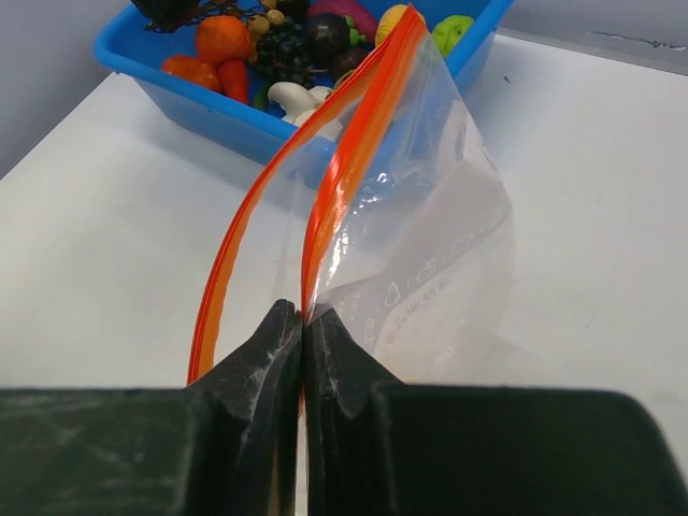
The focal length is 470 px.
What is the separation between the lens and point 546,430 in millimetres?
33

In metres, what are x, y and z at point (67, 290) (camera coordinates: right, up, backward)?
(-0.309, -0.037, -0.494)

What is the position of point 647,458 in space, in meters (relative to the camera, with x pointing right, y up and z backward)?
(0.020, -0.013, -0.032)

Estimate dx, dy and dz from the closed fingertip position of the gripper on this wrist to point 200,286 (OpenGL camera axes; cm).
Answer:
(-13.6, -1.2, -32.2)

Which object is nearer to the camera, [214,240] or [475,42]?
[475,42]

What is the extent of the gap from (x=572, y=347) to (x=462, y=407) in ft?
1.340

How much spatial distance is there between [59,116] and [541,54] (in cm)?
67.1

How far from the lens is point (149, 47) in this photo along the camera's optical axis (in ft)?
1.769

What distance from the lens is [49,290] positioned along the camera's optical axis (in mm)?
497

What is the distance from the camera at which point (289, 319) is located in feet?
0.417

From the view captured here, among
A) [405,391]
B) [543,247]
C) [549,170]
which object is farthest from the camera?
[549,170]

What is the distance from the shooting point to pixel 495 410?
3.4cm

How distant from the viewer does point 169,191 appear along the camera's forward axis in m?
0.539

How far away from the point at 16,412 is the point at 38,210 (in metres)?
0.645

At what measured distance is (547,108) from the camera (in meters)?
0.519

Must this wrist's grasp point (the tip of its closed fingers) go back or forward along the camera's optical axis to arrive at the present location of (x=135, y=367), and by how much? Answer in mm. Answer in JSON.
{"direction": "forward", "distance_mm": 290}

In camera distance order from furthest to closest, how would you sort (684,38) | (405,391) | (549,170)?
1. (684,38)
2. (549,170)
3. (405,391)

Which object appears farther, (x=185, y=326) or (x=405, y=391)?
(x=185, y=326)

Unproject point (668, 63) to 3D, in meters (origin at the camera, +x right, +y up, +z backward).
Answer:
(0.355, 0.213, -0.530)

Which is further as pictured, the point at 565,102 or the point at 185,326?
the point at 565,102

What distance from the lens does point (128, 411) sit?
3.2 cm

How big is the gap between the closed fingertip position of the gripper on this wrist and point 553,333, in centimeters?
31.9

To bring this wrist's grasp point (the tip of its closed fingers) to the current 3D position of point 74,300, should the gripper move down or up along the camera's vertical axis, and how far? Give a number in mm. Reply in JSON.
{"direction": "down", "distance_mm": 29}

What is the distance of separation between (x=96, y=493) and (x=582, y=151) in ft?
1.766

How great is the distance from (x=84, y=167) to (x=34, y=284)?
169 millimetres

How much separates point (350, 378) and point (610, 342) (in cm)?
37.9

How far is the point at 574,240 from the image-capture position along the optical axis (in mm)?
440
